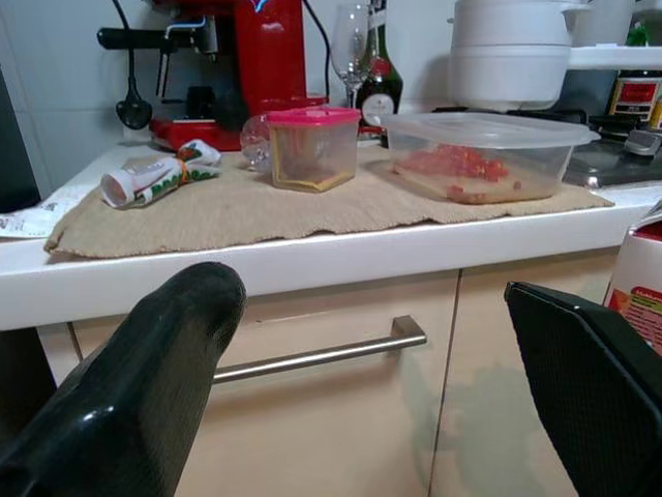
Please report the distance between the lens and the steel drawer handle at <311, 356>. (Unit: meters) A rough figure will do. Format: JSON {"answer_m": 0.30}
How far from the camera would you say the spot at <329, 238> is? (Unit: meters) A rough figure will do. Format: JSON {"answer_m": 0.28}
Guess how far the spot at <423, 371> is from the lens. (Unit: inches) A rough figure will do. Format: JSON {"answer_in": 14}
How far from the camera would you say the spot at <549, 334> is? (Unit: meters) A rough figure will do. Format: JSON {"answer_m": 0.08}
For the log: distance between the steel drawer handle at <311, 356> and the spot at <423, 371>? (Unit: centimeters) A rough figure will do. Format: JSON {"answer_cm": 12}
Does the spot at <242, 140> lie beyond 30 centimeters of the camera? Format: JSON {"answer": true}
